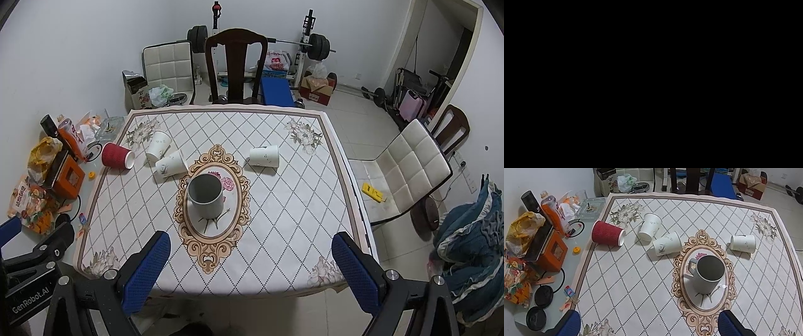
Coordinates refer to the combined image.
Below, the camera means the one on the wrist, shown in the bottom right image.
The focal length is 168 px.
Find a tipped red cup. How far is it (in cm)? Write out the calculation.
Position in the image: (608, 235)
Edge pixels: (604, 244), (611, 224)
Span in the image = sqrt((611 - 604)^2 + (244 - 224)^2) = 21 px
Physical span: about 7.6 cm
Depth = focal length * physical span / span in the image = 168 * 7.6 / 21 = 60.8 cm
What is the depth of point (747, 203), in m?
0.717
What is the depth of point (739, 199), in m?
1.689
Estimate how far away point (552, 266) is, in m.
0.546
